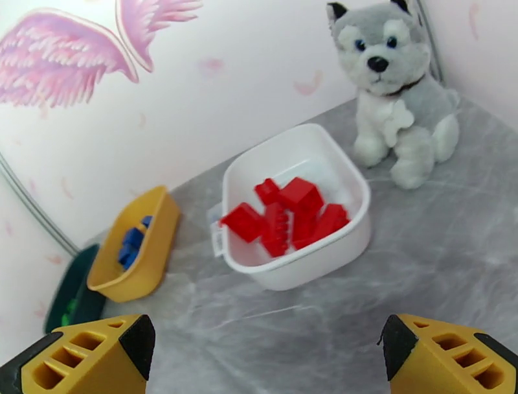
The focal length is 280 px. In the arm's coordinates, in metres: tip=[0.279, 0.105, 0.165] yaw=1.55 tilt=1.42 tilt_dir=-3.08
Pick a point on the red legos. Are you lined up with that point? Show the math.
Red legos: at (285, 217)
Spot straight below the gripper: (359, 388)
Error right in the picture ≈ -0.046 m
Error up in the picture ≈ 0.222 m
Picture right, in the arm's axes = (cos(yaw), sin(yaw)) = (cos(1.55), sin(1.55)) = (0.021, 1.000)
Picture up, in the arm's axes = (-sin(yaw), cos(yaw)) = (-1.000, 0.021)
Move = error right * picture right + error up * picture up = -0.046 * (0.021, 1.000) + 0.222 * (-1.000, 0.021) = (-0.223, -0.041) m
Goal = tip + move = (0.279, 0.105) + (-0.223, -0.041) = (0.056, 0.064) m
Distance to move = sqrt((-0.223)^2 + (-0.041)^2) = 0.227 m
Lined up (within 0.02 m)? 0.227 >= 0.02, so no
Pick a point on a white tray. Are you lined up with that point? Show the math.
White tray: at (292, 150)
Spot straight below the gripper: (359, 388)
Error right in the picture ≈ -0.016 m
Error up in the picture ≈ 0.352 m
Picture right, in the arm's axes = (cos(yaw), sin(yaw)) = (cos(1.55), sin(1.55)) = (0.021, 1.000)
Picture up, in the arm's axes = (-sin(yaw), cos(yaw)) = (-1.000, 0.021)
Move = error right * picture right + error up * picture up = -0.016 * (0.021, 1.000) + 0.352 * (-1.000, 0.021) = (-0.352, -0.009) m
Goal = tip + move = (0.279, 0.105) + (-0.352, -0.009) = (-0.073, 0.096) m
Distance to move = sqrt((-0.352)^2 + (-0.009)^2) = 0.352 m
Lined up (within 0.02 m)? 0.352 >= 0.02, so no
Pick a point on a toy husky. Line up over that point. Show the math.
Toy husky: at (388, 97)
Spot straight below the gripper: (359, 388)
Error right in the picture ≈ 0.127 m
Error up in the picture ≈ 0.235 m
Picture right, in the arm's axes = (cos(yaw), sin(yaw)) = (cos(1.55), sin(1.55)) = (0.021, 1.000)
Picture up, in the arm's axes = (-sin(yaw), cos(yaw)) = (-1.000, 0.021)
Move = error right * picture right + error up * picture up = 0.127 * (0.021, 1.000) + 0.235 * (-1.000, 0.021) = (-0.232, 0.132) m
Goal = tip + move = (0.279, 0.105) + (-0.232, 0.132) = (0.047, 0.237) m
Distance to move = sqrt((-0.232)^2 + 0.132^2) = 0.267 m
Lined up already (within 0.02 m)? 0.267 >= 0.02, so no
